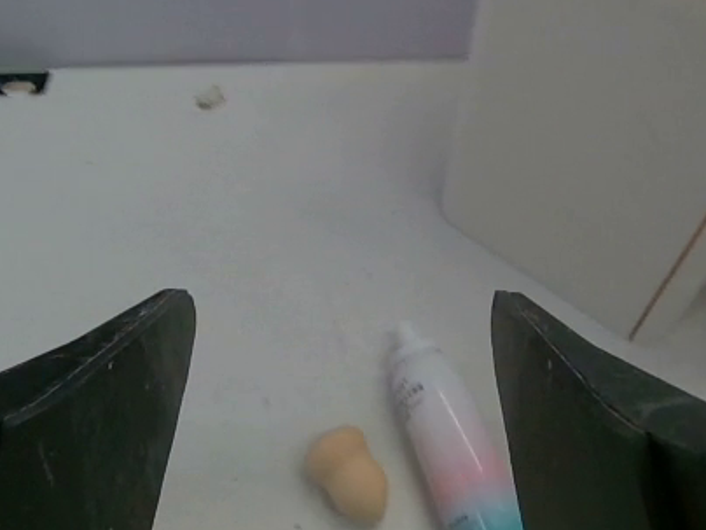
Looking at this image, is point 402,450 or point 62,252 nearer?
point 402,450

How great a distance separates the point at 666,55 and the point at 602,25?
0.036 meters

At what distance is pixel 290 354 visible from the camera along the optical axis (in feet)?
1.546

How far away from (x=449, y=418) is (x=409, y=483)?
52 mm

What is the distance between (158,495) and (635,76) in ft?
1.050

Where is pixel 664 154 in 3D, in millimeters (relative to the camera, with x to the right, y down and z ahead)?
(170, -60, 367)

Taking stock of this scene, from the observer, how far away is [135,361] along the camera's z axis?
4.49 inches

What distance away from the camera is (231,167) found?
57.6 centimetres

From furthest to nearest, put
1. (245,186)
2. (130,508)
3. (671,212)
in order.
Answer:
(245,186), (671,212), (130,508)

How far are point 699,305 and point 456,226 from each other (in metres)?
0.187

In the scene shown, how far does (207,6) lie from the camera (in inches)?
24.12

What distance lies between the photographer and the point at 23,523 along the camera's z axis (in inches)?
3.14

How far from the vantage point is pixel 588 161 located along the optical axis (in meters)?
0.406

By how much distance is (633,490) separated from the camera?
7.1 cm

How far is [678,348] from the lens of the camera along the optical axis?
0.478 meters

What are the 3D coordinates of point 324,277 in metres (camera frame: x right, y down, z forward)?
(-0.021, 0.009, 0.510)

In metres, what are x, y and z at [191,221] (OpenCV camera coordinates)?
(-0.127, -0.035, 0.540)

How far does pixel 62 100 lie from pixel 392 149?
0.307 metres

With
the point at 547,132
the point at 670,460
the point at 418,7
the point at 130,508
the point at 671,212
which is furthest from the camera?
the point at 418,7

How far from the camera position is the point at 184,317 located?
0.145 m

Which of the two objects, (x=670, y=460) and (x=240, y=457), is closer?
(x=670, y=460)

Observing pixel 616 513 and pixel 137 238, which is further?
pixel 137 238

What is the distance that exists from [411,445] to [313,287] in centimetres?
13.5
